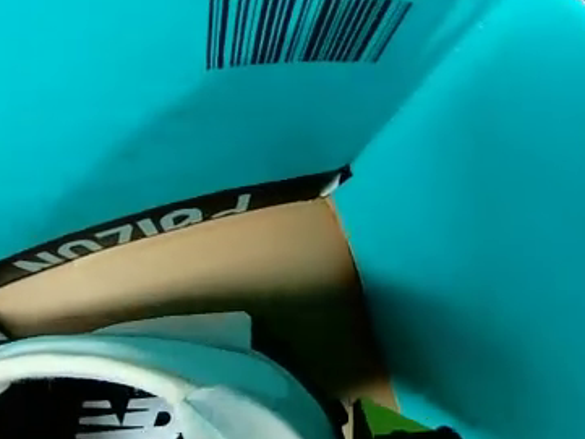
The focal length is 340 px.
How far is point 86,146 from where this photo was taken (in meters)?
0.08

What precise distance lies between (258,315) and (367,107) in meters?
0.10

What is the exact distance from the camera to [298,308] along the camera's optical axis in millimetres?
158

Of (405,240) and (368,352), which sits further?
(368,352)

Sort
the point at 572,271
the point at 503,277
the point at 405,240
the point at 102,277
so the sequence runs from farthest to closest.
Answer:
the point at 102,277
the point at 405,240
the point at 503,277
the point at 572,271

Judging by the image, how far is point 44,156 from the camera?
0.07 m

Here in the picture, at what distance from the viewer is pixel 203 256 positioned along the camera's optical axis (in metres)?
0.16

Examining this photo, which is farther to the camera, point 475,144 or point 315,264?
point 315,264

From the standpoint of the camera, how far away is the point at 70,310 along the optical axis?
0.449ft

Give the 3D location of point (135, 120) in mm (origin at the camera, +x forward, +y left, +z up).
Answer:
(77, 39, 26)

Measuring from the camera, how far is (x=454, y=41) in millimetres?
73

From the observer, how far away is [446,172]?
0.302ft

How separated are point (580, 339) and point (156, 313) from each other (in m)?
0.16

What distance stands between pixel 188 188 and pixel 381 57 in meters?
0.08

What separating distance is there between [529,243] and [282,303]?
4.51 inches

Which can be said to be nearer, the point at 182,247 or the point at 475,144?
the point at 475,144

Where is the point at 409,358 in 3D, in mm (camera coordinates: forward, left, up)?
(132, -50, -60)

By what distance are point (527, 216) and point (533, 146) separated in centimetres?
1.7

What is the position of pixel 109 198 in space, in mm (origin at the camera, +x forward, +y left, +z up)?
(106, 64, 9)

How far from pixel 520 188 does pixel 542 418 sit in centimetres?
6.4

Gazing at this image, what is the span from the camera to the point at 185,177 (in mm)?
113

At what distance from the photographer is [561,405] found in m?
0.06

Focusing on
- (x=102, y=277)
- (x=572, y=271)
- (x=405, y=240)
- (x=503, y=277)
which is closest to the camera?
(x=572, y=271)
